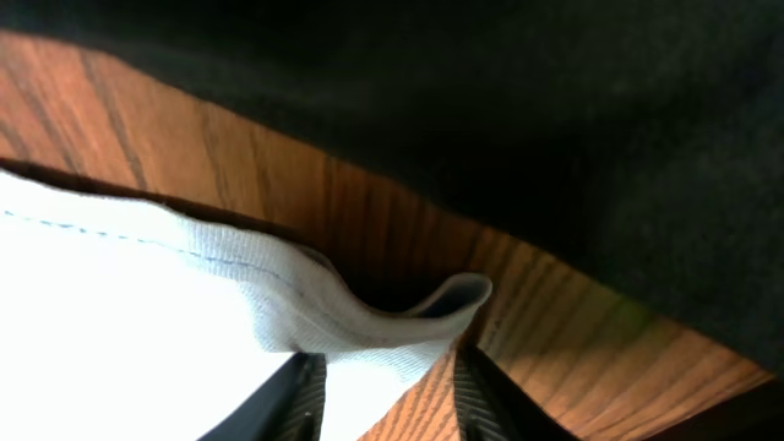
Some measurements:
distance left right from fingers to the cloth at (x=162, y=305)? I need it in cm. A rough figure will do.

left 5

Which direction along the image's vertical axis must the gripper shift to point at the cloth at (x=162, y=305)?

up

